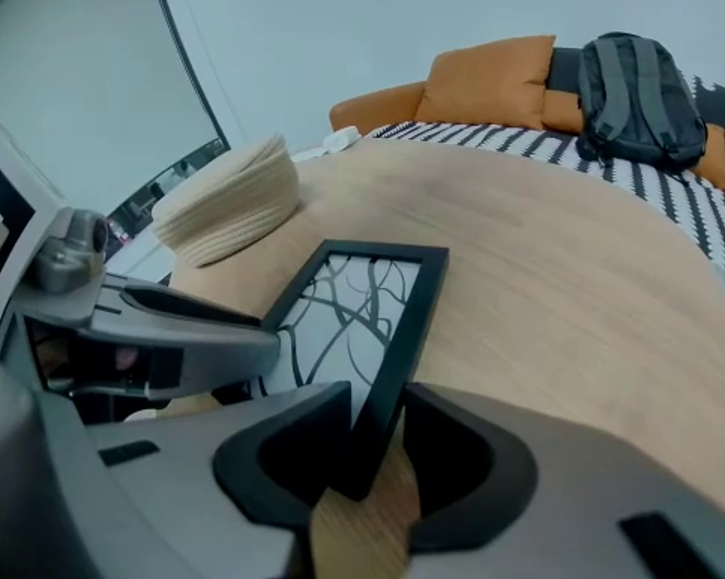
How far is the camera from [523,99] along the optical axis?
0.444 metres

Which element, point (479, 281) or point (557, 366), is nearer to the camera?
point (557, 366)

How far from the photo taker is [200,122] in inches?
39.89

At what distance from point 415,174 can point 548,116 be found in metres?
0.637

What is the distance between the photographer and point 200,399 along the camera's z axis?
148 mm

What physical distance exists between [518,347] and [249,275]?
0.242m

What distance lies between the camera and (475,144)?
478 millimetres

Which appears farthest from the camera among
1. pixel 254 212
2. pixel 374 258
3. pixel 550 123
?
pixel 550 123

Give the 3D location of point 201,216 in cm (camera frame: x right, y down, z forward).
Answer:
(-19.1, -8.3, 22.8)

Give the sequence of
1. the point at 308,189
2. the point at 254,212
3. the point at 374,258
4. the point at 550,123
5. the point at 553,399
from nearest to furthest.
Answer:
the point at 553,399 < the point at 374,258 < the point at 254,212 < the point at 308,189 < the point at 550,123

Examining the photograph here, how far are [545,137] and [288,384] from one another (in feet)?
2.533

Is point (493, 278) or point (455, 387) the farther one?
point (493, 278)

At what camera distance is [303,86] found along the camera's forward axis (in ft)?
3.498

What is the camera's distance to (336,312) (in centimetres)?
14.8

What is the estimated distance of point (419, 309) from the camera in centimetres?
12.8

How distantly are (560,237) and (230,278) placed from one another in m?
0.322

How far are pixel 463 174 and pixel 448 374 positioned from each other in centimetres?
23.9

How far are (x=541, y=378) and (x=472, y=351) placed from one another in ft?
0.126

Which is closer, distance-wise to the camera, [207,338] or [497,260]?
[207,338]

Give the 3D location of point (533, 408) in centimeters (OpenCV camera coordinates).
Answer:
(7.9, 5.8, 8.3)

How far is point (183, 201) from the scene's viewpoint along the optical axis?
213mm

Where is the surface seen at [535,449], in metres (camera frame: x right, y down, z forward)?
(0.049, 0.048, 0.048)

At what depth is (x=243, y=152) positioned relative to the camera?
0.252 metres
